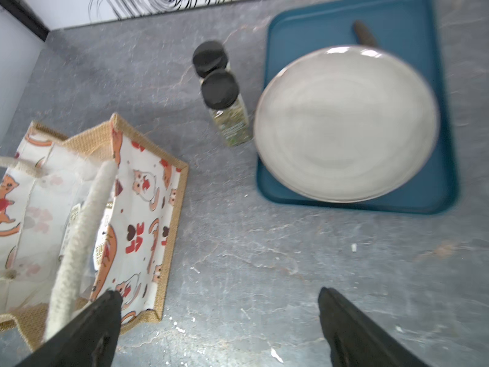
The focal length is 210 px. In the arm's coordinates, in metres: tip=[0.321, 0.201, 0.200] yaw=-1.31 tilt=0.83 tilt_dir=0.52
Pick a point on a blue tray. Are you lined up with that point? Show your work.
Blue tray: pixel (444, 127)
Spot straight below the gripper: (259, 273)
Gap right in the picture ≈ 0.226 m
Gap up in the picture ≈ 0.157 m
Picture right, in the arm's axes = (cos(yaw), sin(yaw)) = (cos(-1.31), sin(-1.31)) = (0.258, -0.966)
Picture up, in the arm's axes = (-sin(yaw), cos(yaw)) = (0.966, 0.258)
Move = gap right × picture right + gap up × picture up = 0.226 × (0.258, -0.966) + 0.157 × (0.966, 0.258) = (0.210, -0.178) m
Goal = tip + move = (0.321, 0.201) + (0.210, -0.178) = (0.531, 0.023) m
Distance to move = √(0.210² + (-0.178)²) = 0.275 m
Lined up (within 0.02 m)? 0.275 ≥ 0.02, so no
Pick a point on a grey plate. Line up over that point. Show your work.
Grey plate: pixel (346, 124)
Spot straight below the gripper: (259, 273)
Gap right in the picture ≈ 0.123 m
Gap up in the picture ≈ 0.175 m
Picture right, in the arm's axes = (cos(yaw), sin(yaw)) = (cos(-1.31), sin(-1.31)) = (0.258, -0.966)
Picture up, in the arm's axes = (-sin(yaw), cos(yaw)) = (0.966, 0.258)
Move = gap right × picture right + gap up × picture up = 0.123 × (0.258, -0.966) + 0.175 × (0.966, 0.258) = (0.201, -0.074) m
Goal = tip + move = (0.321, 0.201) + (0.201, -0.074) = (0.522, 0.127) m
Distance to move = √(0.201² + (-0.074)²) = 0.214 m
Lined up before the move (within 0.02 m)? 0.214 ≥ 0.02, so no
